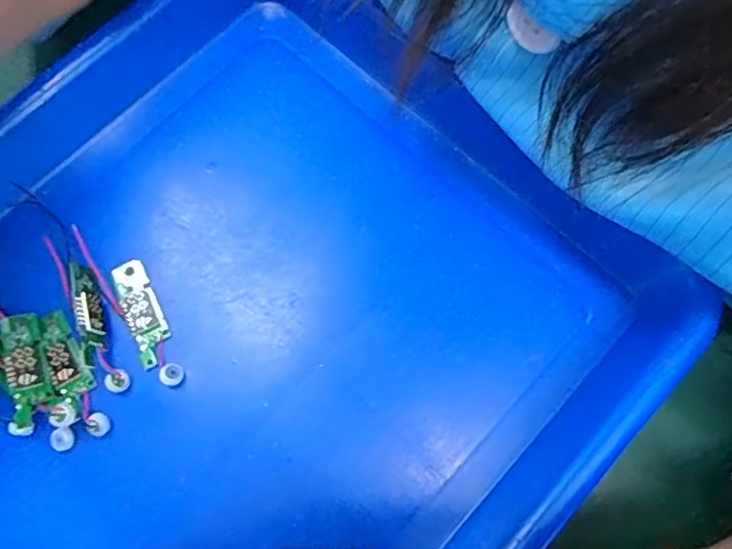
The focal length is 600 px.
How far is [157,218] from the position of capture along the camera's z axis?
244 millimetres

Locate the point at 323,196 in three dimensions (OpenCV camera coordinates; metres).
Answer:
(-0.017, -0.032, 0.247)

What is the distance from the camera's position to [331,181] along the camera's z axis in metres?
0.249

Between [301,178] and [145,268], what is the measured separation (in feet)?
0.233

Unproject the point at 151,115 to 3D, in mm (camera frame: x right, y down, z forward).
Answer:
(-92, -68, 260)

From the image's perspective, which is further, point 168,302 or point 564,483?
point 168,302

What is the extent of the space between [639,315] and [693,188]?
6.0 centimetres

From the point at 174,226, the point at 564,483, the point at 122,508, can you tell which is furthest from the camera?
the point at 174,226

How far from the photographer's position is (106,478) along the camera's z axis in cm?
21.6

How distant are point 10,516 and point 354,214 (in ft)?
0.542

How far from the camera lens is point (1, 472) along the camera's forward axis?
0.217 m

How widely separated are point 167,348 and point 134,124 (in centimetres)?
10.0

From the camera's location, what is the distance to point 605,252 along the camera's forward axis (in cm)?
21.8

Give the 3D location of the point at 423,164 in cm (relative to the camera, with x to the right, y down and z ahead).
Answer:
(2.4, -4.5, 24.7)

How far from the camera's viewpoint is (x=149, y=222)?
0.801 feet

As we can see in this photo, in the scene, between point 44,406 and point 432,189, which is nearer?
point 44,406

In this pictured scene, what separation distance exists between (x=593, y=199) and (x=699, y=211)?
0.033m

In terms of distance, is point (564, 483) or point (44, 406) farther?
point (44, 406)

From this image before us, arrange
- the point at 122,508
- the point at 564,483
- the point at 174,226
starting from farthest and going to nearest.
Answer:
the point at 174,226, the point at 122,508, the point at 564,483

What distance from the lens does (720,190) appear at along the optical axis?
154 mm

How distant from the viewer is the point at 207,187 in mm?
248

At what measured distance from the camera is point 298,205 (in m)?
0.246

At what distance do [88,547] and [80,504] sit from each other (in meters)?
0.015
